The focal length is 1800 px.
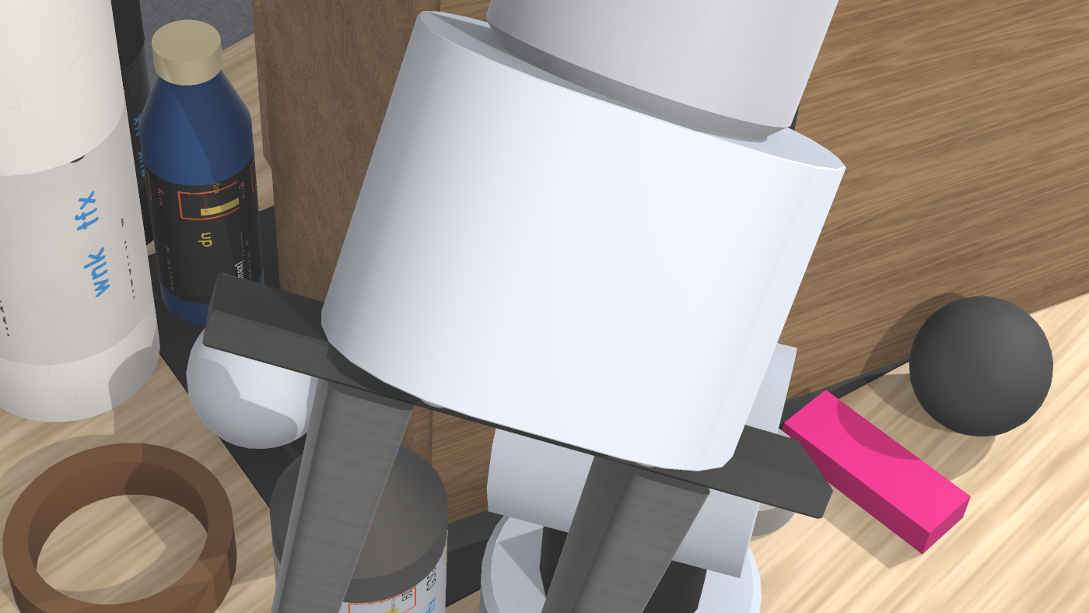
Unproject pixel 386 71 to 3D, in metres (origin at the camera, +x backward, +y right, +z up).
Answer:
(-0.649, -0.057, 0.085)

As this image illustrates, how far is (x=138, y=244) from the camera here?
0.810 meters

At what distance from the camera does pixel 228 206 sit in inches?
32.97

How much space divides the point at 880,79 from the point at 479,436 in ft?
0.743

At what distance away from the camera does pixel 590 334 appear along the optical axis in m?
0.264

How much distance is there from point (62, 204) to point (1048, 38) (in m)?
0.423

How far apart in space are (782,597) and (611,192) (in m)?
0.567

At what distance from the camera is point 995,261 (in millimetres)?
876

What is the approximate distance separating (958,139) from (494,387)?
1.857ft

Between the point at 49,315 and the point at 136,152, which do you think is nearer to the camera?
the point at 49,315

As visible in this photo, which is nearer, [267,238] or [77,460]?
[77,460]

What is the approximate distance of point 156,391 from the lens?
0.859 metres

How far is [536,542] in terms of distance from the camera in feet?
2.511

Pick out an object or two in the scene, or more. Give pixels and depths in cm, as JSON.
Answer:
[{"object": "block", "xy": [877, 472], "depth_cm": 82.9}, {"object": "bottle", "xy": [198, 170], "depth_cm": 81.5}]

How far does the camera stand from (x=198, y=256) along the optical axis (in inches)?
33.61

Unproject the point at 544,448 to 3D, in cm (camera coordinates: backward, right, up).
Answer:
(-65.1, 0.0, -5.1)

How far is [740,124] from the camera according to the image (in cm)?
26.3

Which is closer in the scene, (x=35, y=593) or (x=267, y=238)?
(x=35, y=593)
